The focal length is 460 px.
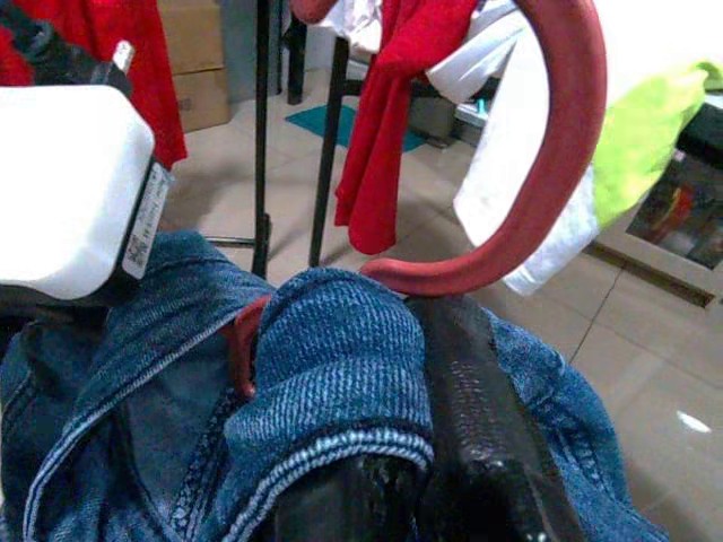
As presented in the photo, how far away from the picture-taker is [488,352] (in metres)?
0.07

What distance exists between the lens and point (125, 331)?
0.395 feet

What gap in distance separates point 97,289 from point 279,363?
0.05 meters

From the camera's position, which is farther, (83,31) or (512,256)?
(83,31)

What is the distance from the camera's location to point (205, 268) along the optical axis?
0.441 feet

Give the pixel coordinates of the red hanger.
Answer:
(543, 169)

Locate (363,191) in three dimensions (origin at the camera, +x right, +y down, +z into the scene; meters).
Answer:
(0.004, -0.081, 0.506)

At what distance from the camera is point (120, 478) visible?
0.404 feet

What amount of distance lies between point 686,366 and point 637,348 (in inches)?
4.56

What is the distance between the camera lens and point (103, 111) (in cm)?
9.1

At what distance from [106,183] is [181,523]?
9.0 centimetres

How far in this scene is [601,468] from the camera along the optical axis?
98mm

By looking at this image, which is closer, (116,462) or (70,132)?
(70,132)

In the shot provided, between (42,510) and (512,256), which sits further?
(42,510)

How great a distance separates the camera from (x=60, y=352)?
5.70 inches

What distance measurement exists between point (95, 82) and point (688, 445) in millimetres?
1163

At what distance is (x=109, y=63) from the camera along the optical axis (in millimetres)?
110

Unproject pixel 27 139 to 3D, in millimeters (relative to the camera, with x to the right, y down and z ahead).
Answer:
(-64, -24, 86)
